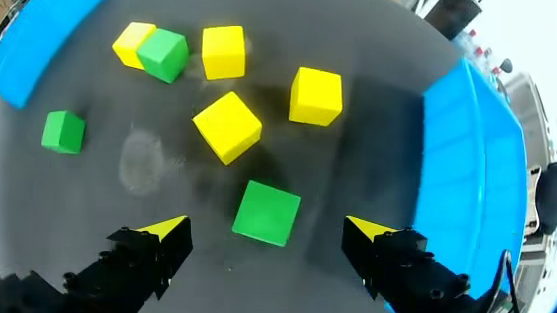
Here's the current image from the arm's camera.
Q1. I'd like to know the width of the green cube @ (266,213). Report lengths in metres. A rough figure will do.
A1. 0.03 metres

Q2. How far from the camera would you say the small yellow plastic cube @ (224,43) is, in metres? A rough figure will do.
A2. 0.13 metres

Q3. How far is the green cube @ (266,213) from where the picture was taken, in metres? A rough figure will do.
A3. 0.10 metres

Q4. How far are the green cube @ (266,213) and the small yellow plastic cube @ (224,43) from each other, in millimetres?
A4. 114 millimetres

